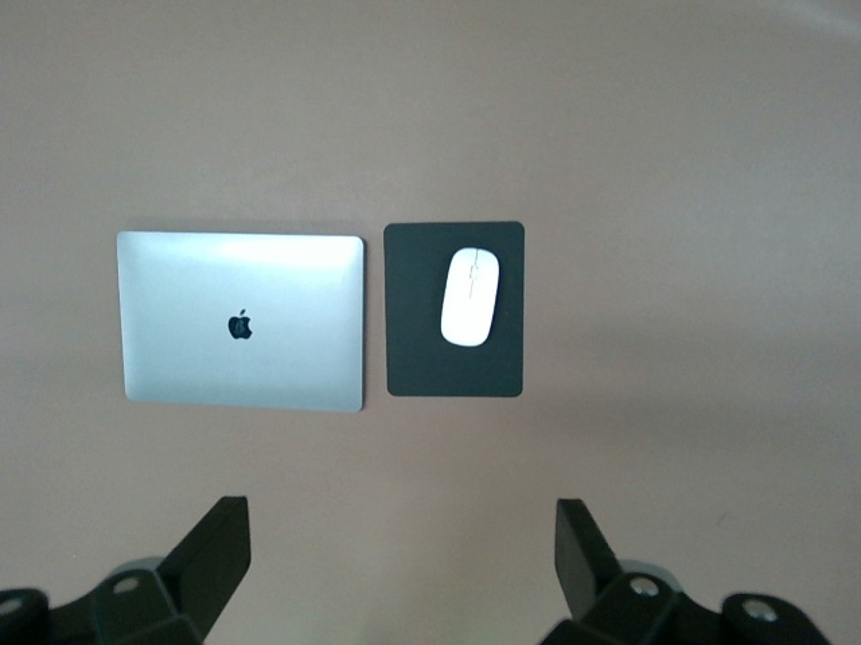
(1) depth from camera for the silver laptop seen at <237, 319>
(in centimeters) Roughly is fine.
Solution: About 63 centimeters.
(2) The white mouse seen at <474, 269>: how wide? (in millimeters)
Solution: About 56 millimeters.
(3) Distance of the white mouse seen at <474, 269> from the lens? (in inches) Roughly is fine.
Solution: About 23 inches.
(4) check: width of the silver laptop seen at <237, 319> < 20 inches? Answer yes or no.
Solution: Yes.
